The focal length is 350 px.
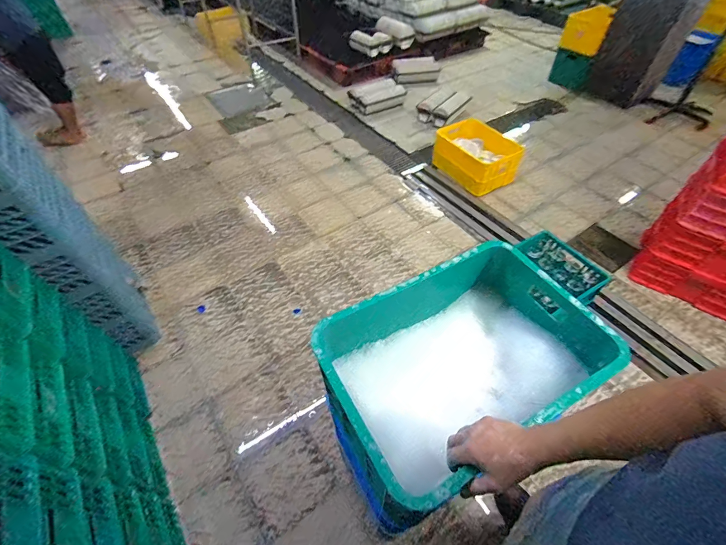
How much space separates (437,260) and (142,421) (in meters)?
1.612

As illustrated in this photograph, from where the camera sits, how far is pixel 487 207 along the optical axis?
2352mm

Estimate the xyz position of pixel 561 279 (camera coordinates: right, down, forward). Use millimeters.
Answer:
(836, 29, 1462)

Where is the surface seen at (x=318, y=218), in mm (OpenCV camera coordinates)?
(-290, -356, 2289)

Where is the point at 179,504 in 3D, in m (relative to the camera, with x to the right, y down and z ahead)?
(-0.653, 0.822, 1.235)

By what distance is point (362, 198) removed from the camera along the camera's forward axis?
2416 millimetres

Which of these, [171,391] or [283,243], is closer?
[171,391]

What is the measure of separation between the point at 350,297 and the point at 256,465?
2.843 ft

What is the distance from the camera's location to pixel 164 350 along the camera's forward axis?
169.3 cm

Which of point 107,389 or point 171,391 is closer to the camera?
point 107,389

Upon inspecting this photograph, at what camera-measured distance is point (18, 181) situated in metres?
1.103

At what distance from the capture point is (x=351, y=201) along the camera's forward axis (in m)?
2.399

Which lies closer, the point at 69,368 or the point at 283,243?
the point at 69,368

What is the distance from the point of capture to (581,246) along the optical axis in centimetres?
220.3

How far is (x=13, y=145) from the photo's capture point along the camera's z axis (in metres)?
1.147

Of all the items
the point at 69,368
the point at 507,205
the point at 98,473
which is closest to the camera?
the point at 98,473

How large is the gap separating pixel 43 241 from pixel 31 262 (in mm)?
94

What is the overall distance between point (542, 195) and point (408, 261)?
1.187 m

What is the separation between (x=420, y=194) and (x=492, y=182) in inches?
19.91

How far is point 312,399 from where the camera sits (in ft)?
4.942

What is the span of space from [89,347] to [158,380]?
1.291ft

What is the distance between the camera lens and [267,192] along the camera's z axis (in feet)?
8.064

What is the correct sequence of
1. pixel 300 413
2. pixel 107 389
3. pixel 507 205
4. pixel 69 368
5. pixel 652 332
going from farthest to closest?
pixel 507 205
pixel 652 332
pixel 300 413
pixel 107 389
pixel 69 368
